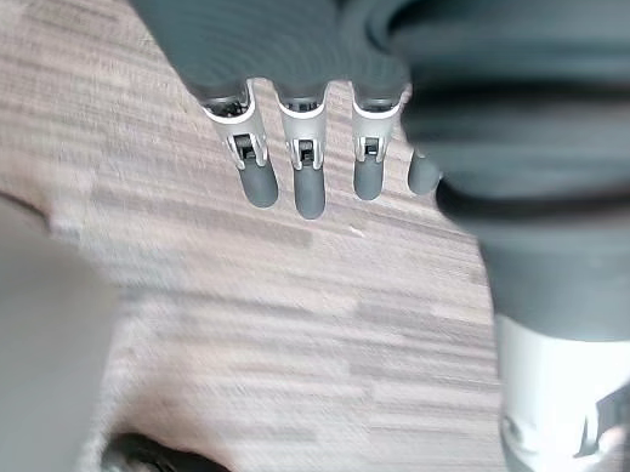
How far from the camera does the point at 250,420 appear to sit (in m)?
0.560

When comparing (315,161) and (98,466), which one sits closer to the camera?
(315,161)

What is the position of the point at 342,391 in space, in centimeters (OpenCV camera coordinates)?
(4.8, 26.5, 60.5)

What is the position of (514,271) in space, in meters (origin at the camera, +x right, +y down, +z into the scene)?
(0.036, 0.006, 0.063)

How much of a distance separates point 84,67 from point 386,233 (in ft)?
1.692

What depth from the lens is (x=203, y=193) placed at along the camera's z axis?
0.563 metres

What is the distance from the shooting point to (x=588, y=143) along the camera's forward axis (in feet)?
0.149

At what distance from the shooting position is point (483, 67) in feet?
0.163

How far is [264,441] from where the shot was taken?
0.564 m

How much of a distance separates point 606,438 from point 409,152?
658 millimetres

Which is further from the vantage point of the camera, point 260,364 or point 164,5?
point 260,364

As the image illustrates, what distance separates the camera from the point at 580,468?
0.251ft

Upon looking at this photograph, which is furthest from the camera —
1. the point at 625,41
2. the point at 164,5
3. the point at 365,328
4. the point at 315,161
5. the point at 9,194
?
the point at 365,328

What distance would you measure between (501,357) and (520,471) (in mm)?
40

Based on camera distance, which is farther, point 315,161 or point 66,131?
point 66,131

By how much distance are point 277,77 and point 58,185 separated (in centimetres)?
54.6

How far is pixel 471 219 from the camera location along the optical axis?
0.063 metres

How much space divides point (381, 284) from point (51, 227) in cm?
49.8

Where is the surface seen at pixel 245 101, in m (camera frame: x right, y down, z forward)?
(-0.021, -0.041, 0.115)

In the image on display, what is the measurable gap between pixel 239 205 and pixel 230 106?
1.550 ft

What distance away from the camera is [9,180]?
49.9 cm

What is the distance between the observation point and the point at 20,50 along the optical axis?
1.699 feet

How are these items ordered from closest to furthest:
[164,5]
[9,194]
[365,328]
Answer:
[164,5]
[9,194]
[365,328]
